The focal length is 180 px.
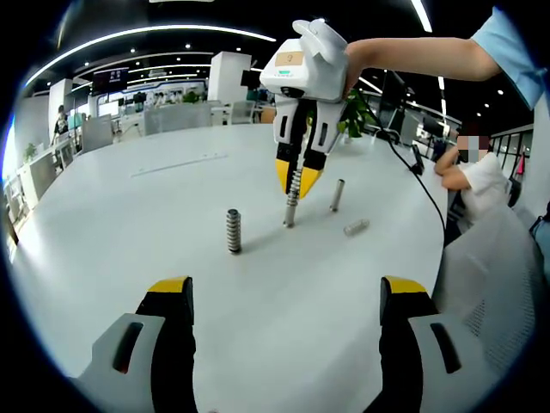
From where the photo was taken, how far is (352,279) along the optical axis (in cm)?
19.0

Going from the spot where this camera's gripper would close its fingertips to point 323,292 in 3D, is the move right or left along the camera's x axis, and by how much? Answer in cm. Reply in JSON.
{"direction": "right", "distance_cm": 4.0}

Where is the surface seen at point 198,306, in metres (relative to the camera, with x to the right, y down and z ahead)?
(-0.080, 0.101, 0.139)

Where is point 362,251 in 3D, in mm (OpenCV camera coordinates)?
(111, 72, 232)

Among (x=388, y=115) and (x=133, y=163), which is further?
(x=388, y=115)

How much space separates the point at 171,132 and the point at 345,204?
958 mm

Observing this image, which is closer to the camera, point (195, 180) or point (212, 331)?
point (212, 331)

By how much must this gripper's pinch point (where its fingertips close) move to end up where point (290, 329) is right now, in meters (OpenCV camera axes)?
(0.004, 0.057, 0.018)

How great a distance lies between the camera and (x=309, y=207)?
1.039 feet

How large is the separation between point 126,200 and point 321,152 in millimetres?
357

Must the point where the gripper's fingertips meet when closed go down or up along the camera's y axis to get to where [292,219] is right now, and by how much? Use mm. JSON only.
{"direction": "up", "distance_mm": 31}

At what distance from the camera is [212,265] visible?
7.32 inches

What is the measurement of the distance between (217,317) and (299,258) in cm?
11.8

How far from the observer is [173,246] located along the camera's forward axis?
0.197m

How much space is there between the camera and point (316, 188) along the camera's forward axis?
15.37 inches

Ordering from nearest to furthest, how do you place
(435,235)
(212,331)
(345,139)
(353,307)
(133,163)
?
(212,331) → (353,307) → (435,235) → (133,163) → (345,139)

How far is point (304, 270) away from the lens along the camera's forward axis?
198mm

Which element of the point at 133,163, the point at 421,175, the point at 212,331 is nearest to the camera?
the point at 212,331

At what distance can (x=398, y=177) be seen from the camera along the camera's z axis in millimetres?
561

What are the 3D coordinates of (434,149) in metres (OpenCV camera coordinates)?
(3.978, -1.348, 3.411)

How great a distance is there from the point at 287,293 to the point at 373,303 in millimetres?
97

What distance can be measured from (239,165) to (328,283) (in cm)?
36.3

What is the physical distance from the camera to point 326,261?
0.700ft

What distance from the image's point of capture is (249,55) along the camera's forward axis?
3.956 metres

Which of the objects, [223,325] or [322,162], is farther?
[322,162]

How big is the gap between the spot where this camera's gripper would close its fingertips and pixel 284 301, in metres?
0.061

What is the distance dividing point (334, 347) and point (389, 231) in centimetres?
22.8
